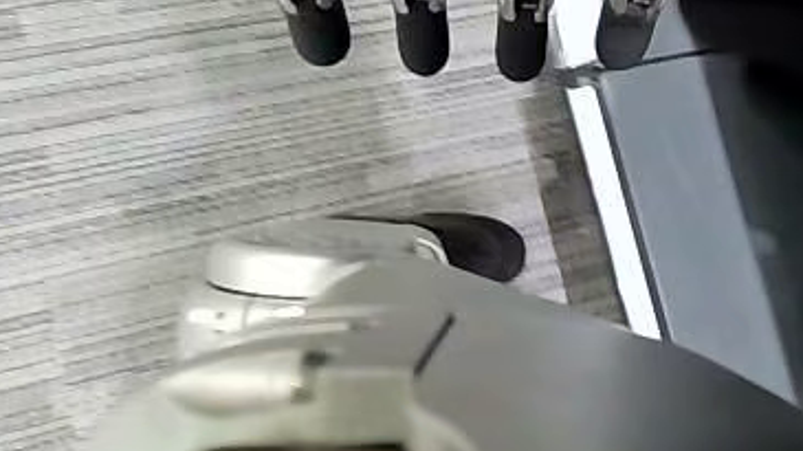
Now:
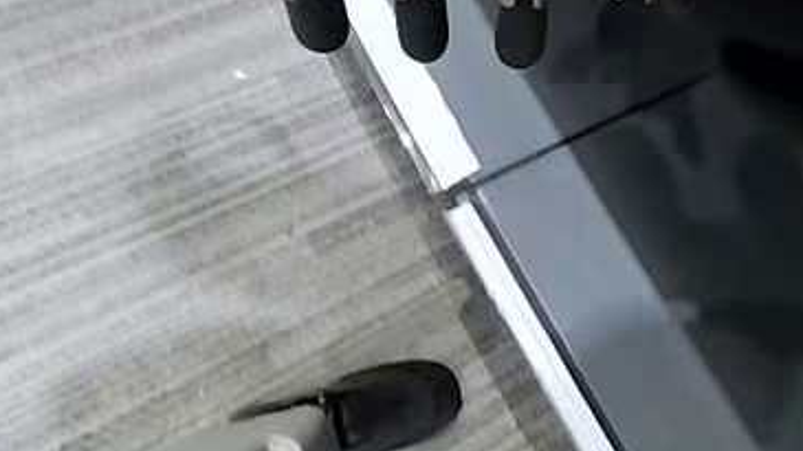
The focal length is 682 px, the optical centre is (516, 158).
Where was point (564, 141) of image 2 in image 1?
[695, 53]
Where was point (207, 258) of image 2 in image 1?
[332, 74]
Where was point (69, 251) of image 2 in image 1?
[214, 33]
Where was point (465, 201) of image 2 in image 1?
[586, 84]
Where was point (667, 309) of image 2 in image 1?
[749, 238]
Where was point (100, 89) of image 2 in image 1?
out of view
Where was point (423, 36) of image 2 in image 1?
on the gripper
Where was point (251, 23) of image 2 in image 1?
out of view
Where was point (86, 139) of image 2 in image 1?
out of view
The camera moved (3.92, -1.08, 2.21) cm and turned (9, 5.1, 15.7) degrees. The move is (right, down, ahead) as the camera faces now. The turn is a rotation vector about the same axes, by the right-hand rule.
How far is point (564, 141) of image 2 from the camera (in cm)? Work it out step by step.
Match in image 1: (695, 53)
Lens distortion: small
With the camera's turn undone = (695, 53) rotated by (-9, -5.1, -15.7) degrees = (610, 126)
Parallax in x = 610 - 564 = 46 px
Pixels from centre = 610 - 516 = 94 px
Depth = (focal length · move right - pixels from centre · move ahead) / parallax = (682 · 3.92 - 94 · 2.21) / 46 = (2673.44 - 207.74) / 46 = 2465.7 / 46 = 53.6 cm
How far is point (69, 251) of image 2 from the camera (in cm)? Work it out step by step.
Match in image 1: (214, 33)
Lens distortion: small
With the camera's turn undone = (214, 33) rotated by (-9, -5.1, -15.7) degrees = (132, 235)
Parallax in x = 132 - 69 = 63 px
Pixels from centre = 132 - 516 = -384 px
Depth = (focal length · move right - pixels from centre · move ahead) / parallax = (682 · 3.92 - (-384) · 2.21) / 63 = (2673.44 - (-848.64)) / 63 = 3522.08 / 63 = 55.9 cm
